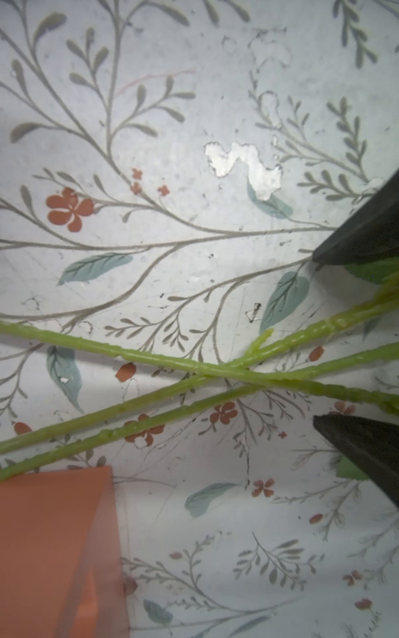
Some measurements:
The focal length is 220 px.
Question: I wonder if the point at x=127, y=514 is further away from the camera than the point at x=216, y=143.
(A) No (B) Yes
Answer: B

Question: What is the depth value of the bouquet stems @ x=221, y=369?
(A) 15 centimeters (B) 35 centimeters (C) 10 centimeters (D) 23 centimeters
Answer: C

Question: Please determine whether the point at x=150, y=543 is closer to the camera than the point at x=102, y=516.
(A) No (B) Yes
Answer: A

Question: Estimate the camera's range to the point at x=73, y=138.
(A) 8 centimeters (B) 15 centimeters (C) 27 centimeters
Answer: A

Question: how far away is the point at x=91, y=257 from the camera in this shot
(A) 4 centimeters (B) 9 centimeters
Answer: B

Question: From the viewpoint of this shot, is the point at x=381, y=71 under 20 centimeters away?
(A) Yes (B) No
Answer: A

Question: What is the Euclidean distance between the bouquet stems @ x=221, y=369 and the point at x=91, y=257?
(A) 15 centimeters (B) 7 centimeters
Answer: B

